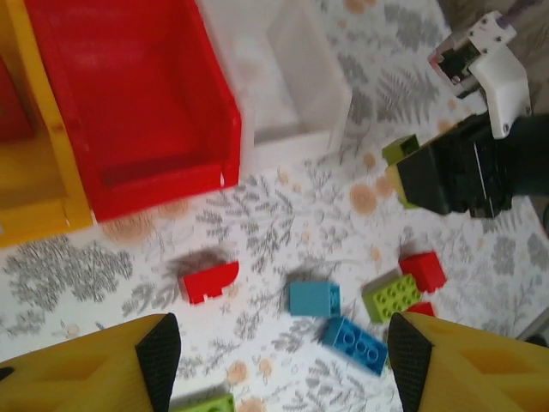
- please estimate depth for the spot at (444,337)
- 7.2 centimetres.
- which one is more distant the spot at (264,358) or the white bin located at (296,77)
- The white bin located at (296,77).
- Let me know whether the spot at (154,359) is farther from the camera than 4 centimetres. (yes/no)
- Yes.
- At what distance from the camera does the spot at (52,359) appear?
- 6.6 centimetres.
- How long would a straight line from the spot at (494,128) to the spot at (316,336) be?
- 23.8 centimetres.
